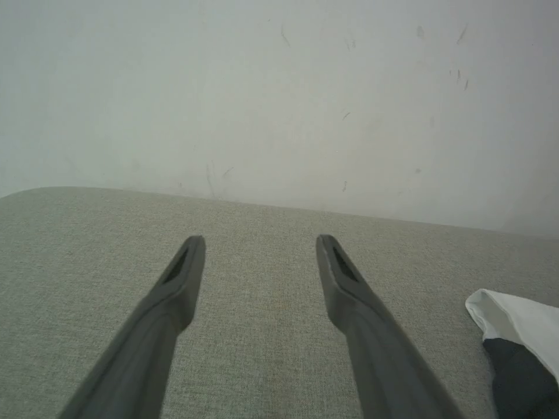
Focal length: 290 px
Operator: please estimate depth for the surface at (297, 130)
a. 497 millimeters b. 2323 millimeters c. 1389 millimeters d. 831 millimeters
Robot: a
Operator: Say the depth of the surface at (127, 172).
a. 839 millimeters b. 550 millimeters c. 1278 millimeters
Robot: b
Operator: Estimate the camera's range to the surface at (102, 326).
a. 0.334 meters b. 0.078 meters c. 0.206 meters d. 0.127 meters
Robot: c
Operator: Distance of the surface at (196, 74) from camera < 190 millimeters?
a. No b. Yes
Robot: a
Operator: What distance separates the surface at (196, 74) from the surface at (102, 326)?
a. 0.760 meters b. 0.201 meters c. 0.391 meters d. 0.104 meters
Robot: c
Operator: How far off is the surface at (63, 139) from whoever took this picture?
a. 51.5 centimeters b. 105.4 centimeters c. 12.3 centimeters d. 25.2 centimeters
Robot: a
